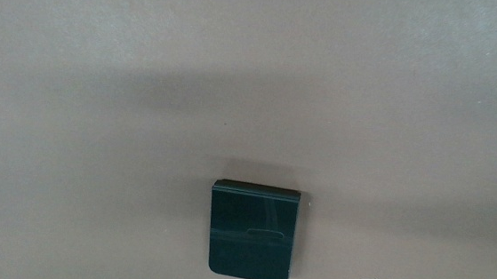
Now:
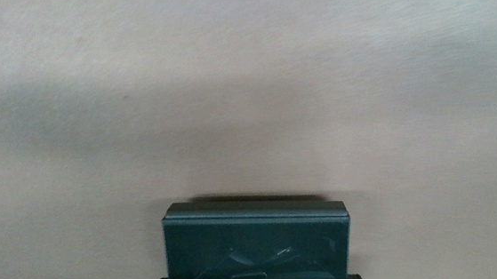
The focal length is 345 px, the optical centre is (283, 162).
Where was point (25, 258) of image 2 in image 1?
[162, 195]
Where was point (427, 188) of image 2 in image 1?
[374, 195]
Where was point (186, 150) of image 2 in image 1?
[249, 155]
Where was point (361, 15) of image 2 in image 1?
[346, 101]
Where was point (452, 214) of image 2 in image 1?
[388, 213]
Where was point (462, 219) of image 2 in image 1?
[394, 216]
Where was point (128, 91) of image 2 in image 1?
[226, 122]
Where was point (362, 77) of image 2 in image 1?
[344, 132]
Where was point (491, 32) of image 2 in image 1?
[417, 118]
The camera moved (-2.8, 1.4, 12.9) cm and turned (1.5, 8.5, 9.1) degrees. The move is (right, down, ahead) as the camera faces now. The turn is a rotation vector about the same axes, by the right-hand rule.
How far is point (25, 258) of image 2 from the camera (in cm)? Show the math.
In image 1: (162, 195)
Lens distortion: small
With the camera's turn undone = (162, 195) rotated by (-1.5, -8.5, -9.1) degrees = (109, 231)
Shift in x = 109 - 25 = 84 px
Pixels from centre = 109 - 283 = -174 px
Depth = (focal length × move right - pixels from centre × move ahead) / shift = (345 × (-2.8) - (-174) × 12.9) / 84 = (-966 - (-2244.6)) / 84 = 1278.6 / 84 = 15.2 cm
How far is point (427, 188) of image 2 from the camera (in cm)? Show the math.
In image 1: (374, 195)
Lens distortion: small
With the camera's turn undone = (374, 195) rotated by (-1.5, -8.5, -9.1) degrees = (326, 193)
Shift in x = 326 - 427 = -101 px
Pixels from centre = 326 - 283 = 43 px
Depth = (focal length × move right - pixels from centre × move ahead) / shift = (345 × (-2.8) - 43 × 12.9) / (-101) = (-966 - 554.7) / (-101) = -1520.7 / (-101) = 15.1 cm
